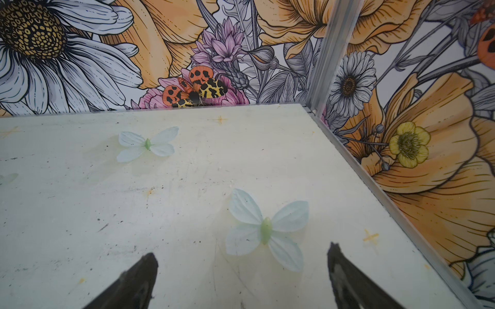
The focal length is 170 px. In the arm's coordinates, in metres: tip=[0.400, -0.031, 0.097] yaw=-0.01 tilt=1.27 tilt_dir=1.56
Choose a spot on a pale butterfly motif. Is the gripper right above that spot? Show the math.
Pale butterfly motif: pixel (258, 230)
Where the gripper would land: (238, 299)
Error right in the image ≈ 0.022 m
Error up in the image ≈ 0.062 m
Image right, in the arm's axes = (cos(yaw), sin(yaw)) = (cos(-0.01), sin(-0.01)) = (1.000, -0.010)
Image up, in the arm's axes = (-sin(yaw), cos(yaw)) = (0.010, 1.000)
Move = error right × image right + error up × image up = 0.022 × (1.000, -0.010) + 0.062 × (0.010, 1.000) = (0.023, 0.062) m
New position = tip + move = (0.400, -0.031) + (0.023, 0.062) = (0.423, 0.031) m
Distance to move = √(0.023² + 0.062²) = 0.066 m
Lined up (within 0.02 m)? 0.066 ≥ 0.02, so no
